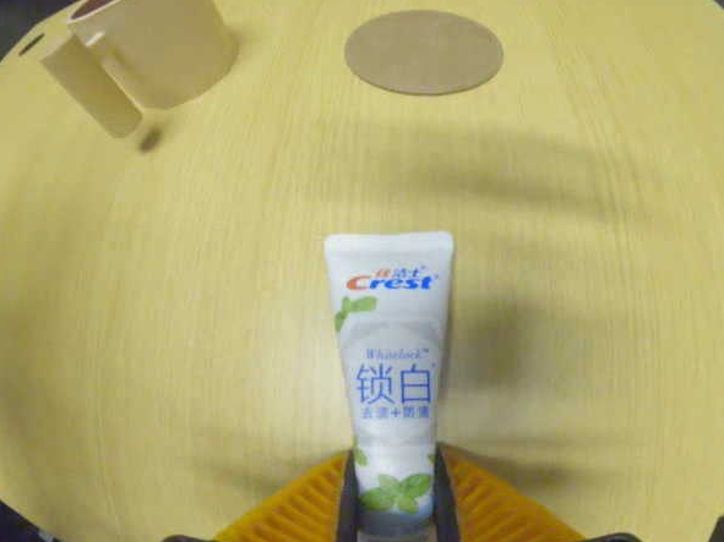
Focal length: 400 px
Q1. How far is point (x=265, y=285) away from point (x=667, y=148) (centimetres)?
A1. 22.7 centimetres

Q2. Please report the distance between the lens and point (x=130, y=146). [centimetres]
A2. 20.3 centimetres

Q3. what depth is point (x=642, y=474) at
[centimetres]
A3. 12.3 centimetres

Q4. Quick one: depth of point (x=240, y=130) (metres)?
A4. 0.192 metres

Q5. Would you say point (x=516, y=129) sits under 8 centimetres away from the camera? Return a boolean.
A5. false

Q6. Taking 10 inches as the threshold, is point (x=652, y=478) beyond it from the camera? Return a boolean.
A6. false

